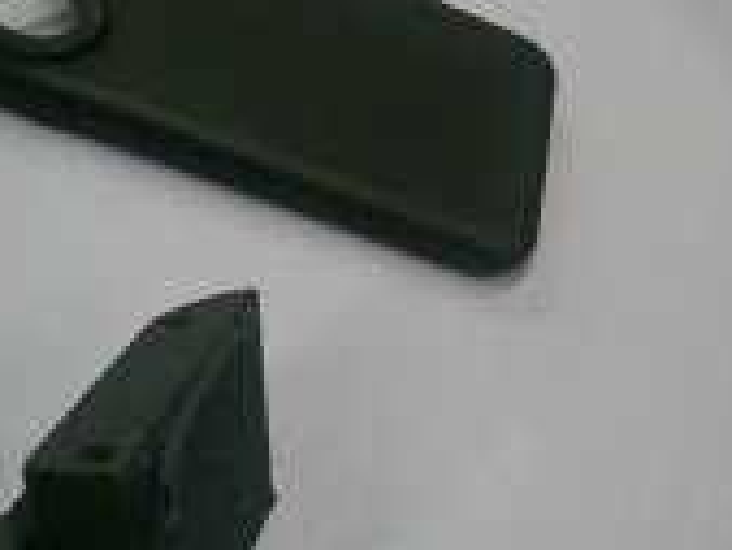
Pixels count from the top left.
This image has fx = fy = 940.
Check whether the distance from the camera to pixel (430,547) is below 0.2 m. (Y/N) Y
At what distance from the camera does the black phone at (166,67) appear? Somewhere near 0.202 m.
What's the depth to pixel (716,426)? It's 0.201 m away.
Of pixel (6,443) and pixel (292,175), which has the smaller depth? The closer one is pixel (6,443).
